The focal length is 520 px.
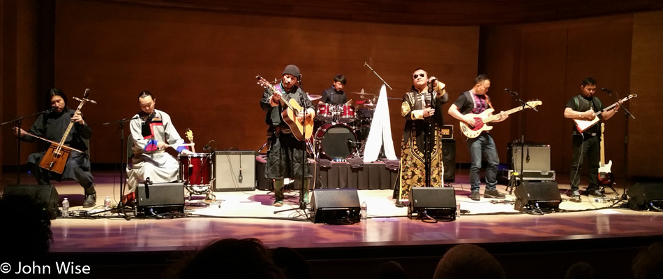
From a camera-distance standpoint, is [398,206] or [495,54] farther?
[495,54]

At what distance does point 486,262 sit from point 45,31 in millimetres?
10672

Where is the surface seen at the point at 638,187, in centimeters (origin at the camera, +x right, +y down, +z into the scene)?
(393, 62, 664)

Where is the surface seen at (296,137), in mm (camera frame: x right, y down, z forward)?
(-435, -26, 6418)

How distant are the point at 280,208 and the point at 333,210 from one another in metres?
1.19

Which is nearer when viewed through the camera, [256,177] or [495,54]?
[256,177]

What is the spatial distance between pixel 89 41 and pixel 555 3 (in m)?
9.16

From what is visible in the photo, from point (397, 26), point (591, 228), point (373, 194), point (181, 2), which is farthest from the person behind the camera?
point (397, 26)

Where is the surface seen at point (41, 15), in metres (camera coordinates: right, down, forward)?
(-5.59, -2.38, 10.02)

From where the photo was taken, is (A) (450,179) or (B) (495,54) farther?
(B) (495,54)

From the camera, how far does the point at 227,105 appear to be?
1111 centimetres

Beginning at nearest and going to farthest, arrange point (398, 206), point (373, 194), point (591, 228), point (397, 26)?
point (591, 228)
point (398, 206)
point (373, 194)
point (397, 26)

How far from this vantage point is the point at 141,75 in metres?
10.6

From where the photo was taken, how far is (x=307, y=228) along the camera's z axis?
529cm

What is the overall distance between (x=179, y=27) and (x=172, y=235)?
6741 mm

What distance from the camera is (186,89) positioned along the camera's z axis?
1084 cm

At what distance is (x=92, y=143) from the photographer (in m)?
10.5

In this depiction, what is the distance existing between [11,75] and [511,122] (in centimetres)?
1027

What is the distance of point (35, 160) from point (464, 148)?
362 inches

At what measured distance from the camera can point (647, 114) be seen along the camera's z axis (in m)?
9.94

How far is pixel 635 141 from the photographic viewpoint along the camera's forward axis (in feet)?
33.4

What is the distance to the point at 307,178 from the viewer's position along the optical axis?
6.63 meters

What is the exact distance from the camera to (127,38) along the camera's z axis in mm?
10391
